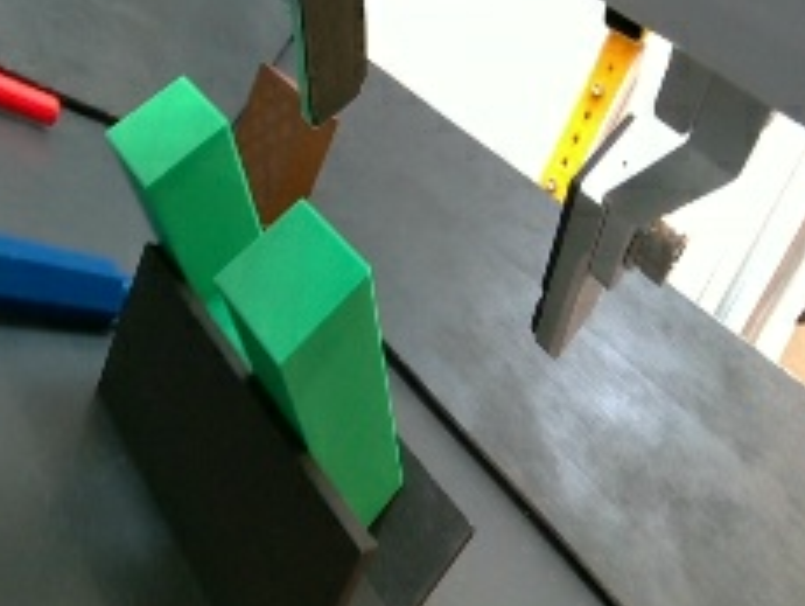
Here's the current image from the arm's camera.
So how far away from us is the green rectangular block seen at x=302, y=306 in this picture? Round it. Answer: around 14 centimetres
